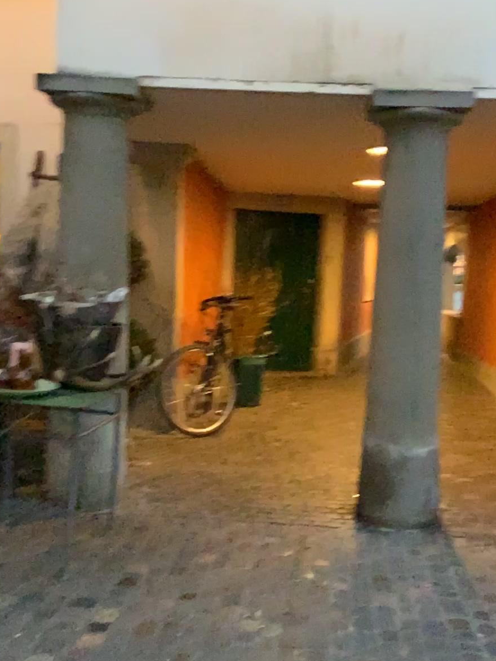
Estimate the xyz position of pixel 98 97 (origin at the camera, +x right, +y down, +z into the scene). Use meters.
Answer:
(-0.78, -1.23, 4.77)

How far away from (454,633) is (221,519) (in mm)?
1711

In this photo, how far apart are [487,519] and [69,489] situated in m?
2.26

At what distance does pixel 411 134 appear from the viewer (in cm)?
466

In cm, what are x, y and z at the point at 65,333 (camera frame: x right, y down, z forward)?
(-78, 1, 386)

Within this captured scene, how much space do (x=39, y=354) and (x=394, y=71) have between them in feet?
7.34

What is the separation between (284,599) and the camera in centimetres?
357

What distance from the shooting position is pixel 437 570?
13.0 feet

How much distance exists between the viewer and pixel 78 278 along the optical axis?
468 centimetres

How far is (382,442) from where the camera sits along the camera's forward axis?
469 cm

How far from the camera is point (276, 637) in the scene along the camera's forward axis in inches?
126

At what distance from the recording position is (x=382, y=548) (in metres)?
4.28

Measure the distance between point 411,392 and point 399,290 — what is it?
54 centimetres

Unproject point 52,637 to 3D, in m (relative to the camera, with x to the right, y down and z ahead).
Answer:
(-0.68, 1.06, 3.11)

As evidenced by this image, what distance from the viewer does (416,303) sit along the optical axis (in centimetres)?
461

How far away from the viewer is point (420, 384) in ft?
15.5

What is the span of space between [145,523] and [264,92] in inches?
89.0
